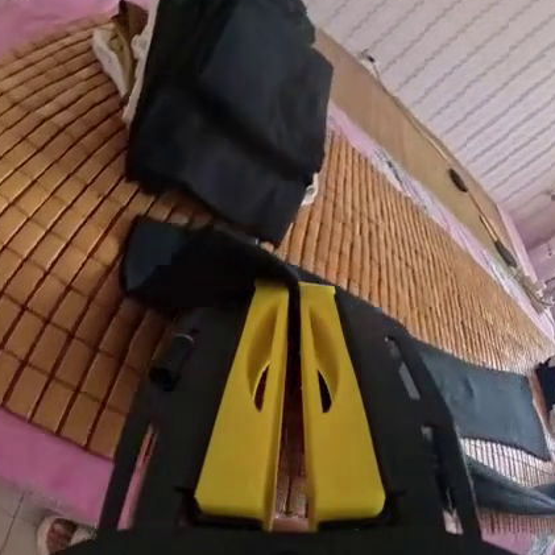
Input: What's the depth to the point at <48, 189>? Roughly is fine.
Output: 38 centimetres.
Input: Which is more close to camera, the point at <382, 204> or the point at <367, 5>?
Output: The point at <382, 204>.
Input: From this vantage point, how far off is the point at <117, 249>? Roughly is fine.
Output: 40 centimetres.
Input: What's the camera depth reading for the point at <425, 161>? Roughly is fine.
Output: 151 centimetres.
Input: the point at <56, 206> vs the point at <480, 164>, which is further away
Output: The point at <480, 164>.
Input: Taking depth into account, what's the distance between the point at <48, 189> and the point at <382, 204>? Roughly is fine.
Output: 79 centimetres.
